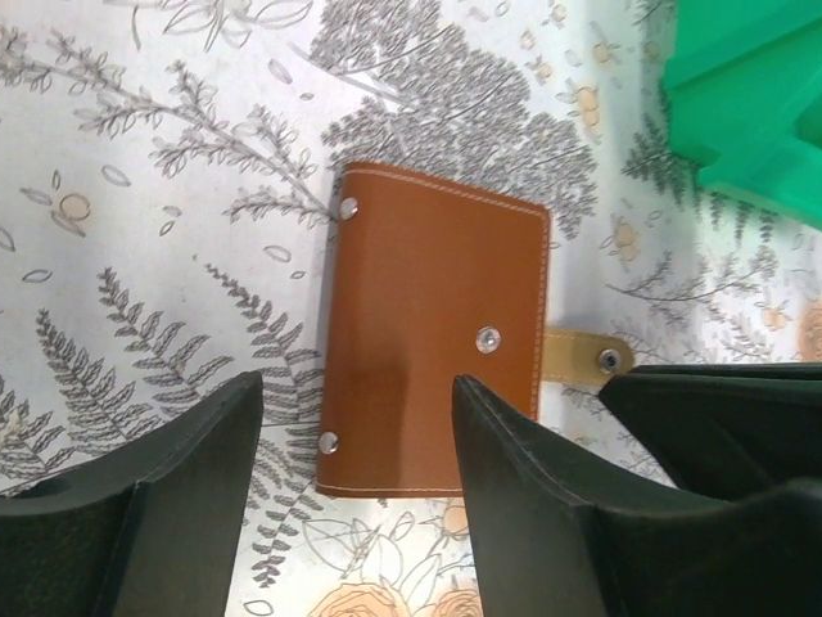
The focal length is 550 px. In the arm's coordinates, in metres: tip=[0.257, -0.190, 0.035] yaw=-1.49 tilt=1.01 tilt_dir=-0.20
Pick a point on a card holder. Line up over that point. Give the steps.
Card holder: pixel (441, 266)
Where the gripper would land: (329, 380)
Gap right in the picture ≈ 0.037 m
Gap up in the picture ≈ 0.037 m
Picture right, in the arm's axes = (cos(yaw), sin(yaw)) = (cos(-1.49), sin(-1.49)) = (0.081, -0.997)
Picture up, in the arm's axes = (-sin(yaw), cos(yaw)) = (0.997, 0.081)
Move = gap right · picture right + gap up · picture up = 0.037 · (0.081, -0.997) + 0.037 · (0.997, 0.081) = (0.040, -0.034) m
New position = tip + move = (0.257, -0.190) + (0.040, -0.034) = (0.297, -0.224) m
Length of the move = √(0.040² + (-0.034)²) = 0.052 m
Lined up already (within 0.02 m)? 0.052 ≥ 0.02, so no
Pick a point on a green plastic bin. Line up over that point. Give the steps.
Green plastic bin: pixel (785, 82)
Where the gripper would land: (329, 380)
Gap right in the picture ≈ 0.160 m
Gap up in the picture ≈ 0.107 m
Picture right, in the arm's axes = (cos(yaw), sin(yaw)) = (cos(-1.49), sin(-1.49)) = (0.081, -0.997)
Picture up, in the arm's axes = (-sin(yaw), cos(yaw)) = (0.997, 0.081)
Move = gap right · picture right + gap up · picture up = 0.160 · (0.081, -0.997) + 0.107 · (0.997, 0.081) = (0.120, -0.151) m
New position = tip + move = (0.257, -0.190) + (0.120, -0.151) = (0.377, -0.341) m
Length of the move = √(0.120² + (-0.151)²) = 0.193 m
Lined up already (within 0.02 m)? 0.193 ≥ 0.02, so no
